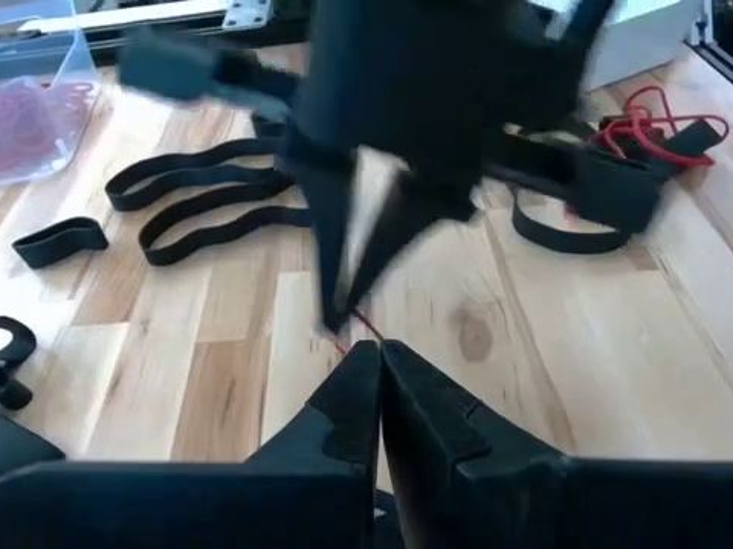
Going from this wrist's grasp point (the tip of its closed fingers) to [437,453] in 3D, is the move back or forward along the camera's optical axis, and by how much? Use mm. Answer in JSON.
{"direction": "back", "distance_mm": 45}

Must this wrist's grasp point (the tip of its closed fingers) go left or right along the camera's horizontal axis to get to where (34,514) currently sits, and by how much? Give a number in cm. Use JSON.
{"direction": "left", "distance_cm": 2.7}

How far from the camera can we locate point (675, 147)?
1.097 feet

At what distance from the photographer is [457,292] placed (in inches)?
11.27

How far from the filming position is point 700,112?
38.9 cm

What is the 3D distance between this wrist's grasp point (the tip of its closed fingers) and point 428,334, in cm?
16.1

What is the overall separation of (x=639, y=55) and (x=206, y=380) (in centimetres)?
41.9

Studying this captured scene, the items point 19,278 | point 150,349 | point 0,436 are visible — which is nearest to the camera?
point 0,436

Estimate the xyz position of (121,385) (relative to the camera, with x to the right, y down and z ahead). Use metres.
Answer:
(-0.132, 0.059, 0.257)

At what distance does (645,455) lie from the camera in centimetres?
21.7

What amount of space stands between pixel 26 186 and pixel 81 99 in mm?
107

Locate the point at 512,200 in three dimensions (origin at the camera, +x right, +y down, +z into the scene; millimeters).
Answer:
(97, -49, 336)

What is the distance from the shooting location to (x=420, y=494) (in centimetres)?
7.4

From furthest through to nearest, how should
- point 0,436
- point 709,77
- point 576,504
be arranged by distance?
point 709,77 > point 0,436 > point 576,504

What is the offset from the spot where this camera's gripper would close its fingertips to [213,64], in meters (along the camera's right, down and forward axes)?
(-0.051, -0.085, 0.041)

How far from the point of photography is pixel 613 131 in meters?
0.348

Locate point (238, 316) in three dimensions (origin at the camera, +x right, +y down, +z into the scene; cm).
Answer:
(-7.5, 2.4, 28.4)

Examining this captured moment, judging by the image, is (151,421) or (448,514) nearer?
(448,514)

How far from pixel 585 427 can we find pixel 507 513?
0.205 metres

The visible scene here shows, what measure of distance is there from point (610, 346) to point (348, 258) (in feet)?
0.499

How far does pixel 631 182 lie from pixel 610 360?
123mm

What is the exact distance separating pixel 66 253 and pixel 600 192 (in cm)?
32.4

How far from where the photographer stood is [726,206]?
318 mm

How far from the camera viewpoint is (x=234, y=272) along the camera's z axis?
309 mm

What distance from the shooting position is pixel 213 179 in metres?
0.370

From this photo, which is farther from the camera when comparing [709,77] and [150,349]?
[709,77]
